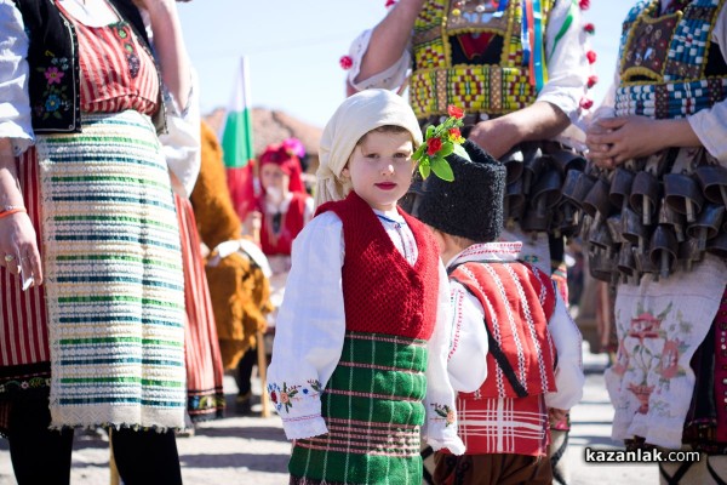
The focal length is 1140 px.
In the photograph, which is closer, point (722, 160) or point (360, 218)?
point (360, 218)

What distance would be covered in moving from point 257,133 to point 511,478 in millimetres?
23738

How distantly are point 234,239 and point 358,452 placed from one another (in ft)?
19.2

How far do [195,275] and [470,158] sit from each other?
1.04 metres

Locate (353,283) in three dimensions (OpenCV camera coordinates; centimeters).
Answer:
(-3, 10, 289)

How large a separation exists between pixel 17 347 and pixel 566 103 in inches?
86.3

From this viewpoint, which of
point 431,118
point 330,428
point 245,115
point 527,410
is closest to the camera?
point 330,428

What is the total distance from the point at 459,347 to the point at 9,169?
1.42 m

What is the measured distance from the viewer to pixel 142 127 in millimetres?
3453

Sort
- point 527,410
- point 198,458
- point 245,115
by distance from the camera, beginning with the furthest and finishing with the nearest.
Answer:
point 245,115 > point 198,458 > point 527,410

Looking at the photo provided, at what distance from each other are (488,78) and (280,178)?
6361 millimetres

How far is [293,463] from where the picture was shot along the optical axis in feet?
9.52

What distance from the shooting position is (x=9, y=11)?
3.21 m

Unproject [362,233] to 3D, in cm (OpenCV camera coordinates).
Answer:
(0, -2, 292)

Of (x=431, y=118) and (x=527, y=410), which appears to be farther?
(x=431, y=118)

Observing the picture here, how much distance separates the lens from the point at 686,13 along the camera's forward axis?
3.98 metres

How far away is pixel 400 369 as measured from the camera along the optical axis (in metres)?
2.93

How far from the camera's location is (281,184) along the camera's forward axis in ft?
34.3

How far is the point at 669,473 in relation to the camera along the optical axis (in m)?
3.98

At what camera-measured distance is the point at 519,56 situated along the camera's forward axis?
169 inches

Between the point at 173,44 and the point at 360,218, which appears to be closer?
the point at 360,218

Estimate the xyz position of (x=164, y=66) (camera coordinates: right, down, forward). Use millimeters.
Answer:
(-654, -579, 3732)

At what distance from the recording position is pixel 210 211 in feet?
26.8
